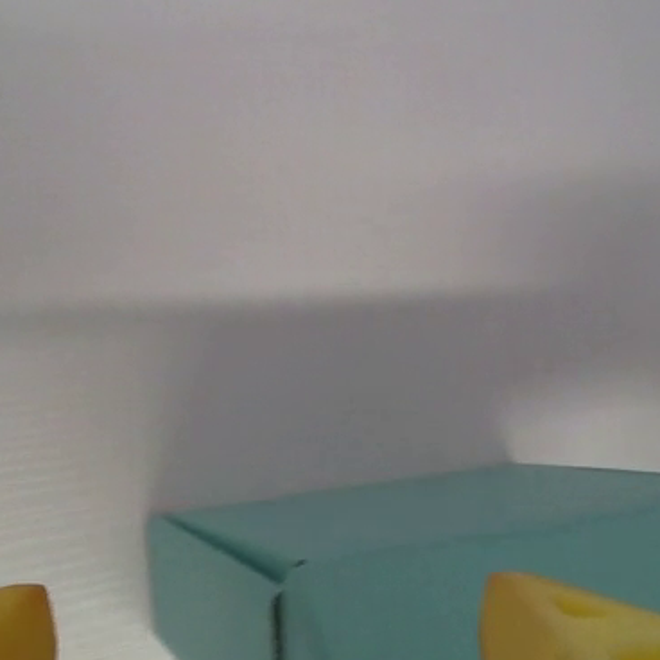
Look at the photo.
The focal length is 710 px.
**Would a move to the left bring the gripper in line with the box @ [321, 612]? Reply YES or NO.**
NO

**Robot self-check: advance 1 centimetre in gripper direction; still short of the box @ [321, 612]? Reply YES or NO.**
YES

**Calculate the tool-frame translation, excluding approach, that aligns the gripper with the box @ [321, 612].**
right by 0.5 inches, down by 1.0 inches

